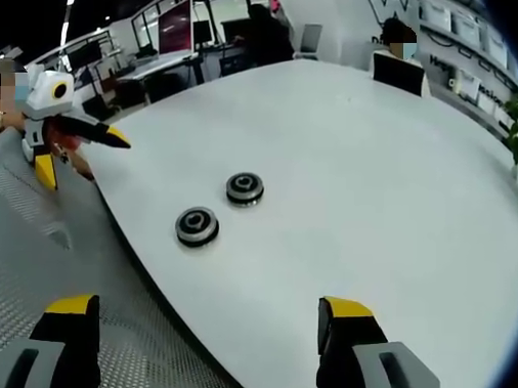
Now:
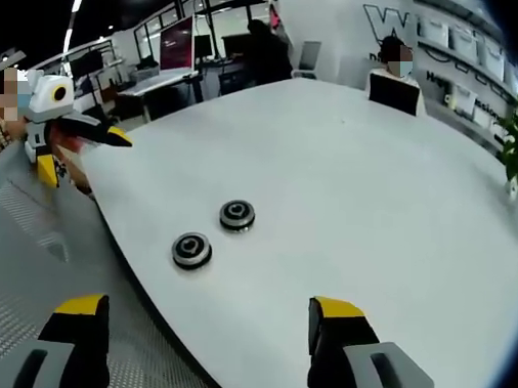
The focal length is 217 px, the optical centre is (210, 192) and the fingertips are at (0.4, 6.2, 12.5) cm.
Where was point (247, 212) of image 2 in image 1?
[255, 185]
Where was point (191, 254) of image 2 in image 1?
[197, 230]
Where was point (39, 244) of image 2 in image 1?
[39, 230]
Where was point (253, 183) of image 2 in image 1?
[259, 157]
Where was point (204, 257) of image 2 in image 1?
[210, 233]
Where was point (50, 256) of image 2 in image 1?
[52, 243]
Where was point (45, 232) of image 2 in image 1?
[46, 222]
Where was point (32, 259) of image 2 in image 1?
[31, 245]
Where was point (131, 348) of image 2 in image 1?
[135, 335]
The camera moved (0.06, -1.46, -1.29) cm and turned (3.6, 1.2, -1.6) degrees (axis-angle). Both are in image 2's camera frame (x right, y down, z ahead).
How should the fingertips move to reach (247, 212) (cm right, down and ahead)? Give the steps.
Match in image 1: (255, 185)
Lens distortion: small
With the camera's turn undone = (255, 185) rotated by (-3.6, -1.2, 1.6) degrees = (250, 200)
Disparity in y = 200 - 212 = -12 px
Pixels from centre = 200 - 192 = 8 px
Depth = (focal length * move down - pixels from centre * move ahead) / disparity = (217 * (-1.46) - 8 * (-1.29)) / (-12) = (-316.82 - (-10.32)) / (-12) = -306.5 / (-12) = 25.5 cm
Right of the camera = (x - centre x) * depth / focal length = (247 - 210) * 25.5 / 217 = 4.3 cm
Down from the camera = (y - centre y) * depth / focal length = (212 - 192) * 25.5 / 217 = 2.4 cm
From the fingertips = (right, down, depth) - fingertips = (4.3, 2.4, 25.5) - (0.4, 6.2, 12.5) = (3.9, -3.8, 13.0) cm
Between the fingers? no
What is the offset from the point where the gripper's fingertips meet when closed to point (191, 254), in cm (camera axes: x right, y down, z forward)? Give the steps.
Match in image 1: (197, 230)
Lens distortion: too large to triangulate
Estimated depth: about 22.4 cm
Right of the camera: about -1.9 cm
Down from the camera: about 6.6 cm
From the fingertips = (right, down, depth) - fingertips = (-1.9, 6.6, 22.4) - (0.4, 6.2, 12.5) = (-2.3, 0.4, 9.9) cm
Between the fingers? no
